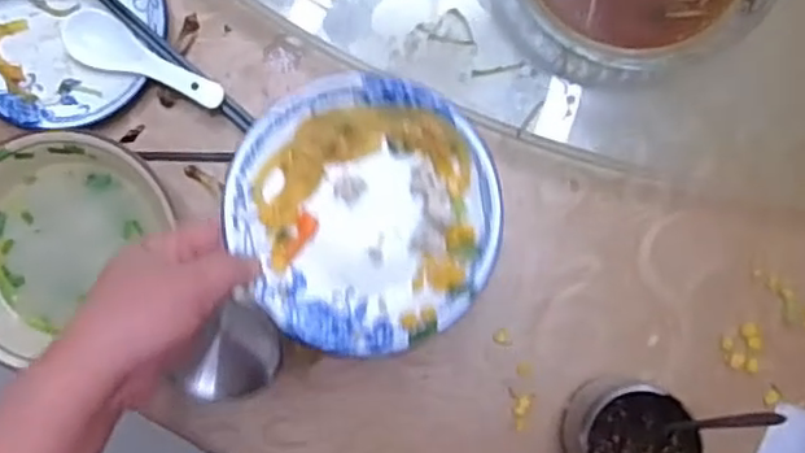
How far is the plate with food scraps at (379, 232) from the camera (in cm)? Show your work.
Edges: (357, 72), (357, 358)
Physical span parallel to the image plane ≈ 16.2 cm
Apparent span = 358 - 72 = 286 px
Focal length ≈ 810 px
Distance from the camera = focal length * physical span / apparent span = 810 * 16.2 / 286 = 45.9 cm
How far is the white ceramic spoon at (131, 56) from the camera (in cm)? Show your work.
Edges: (66, 16), (213, 111)
Physical span parallel to the image plane ≈ 12.7 cm
Apparent span = sqrt((213 - 66)^2 + (111 - 16)^2) = 175 px
Distance from the camera = focal length * physical span / apparent span = 810 * 12.7 / 175 = 58.8 cm
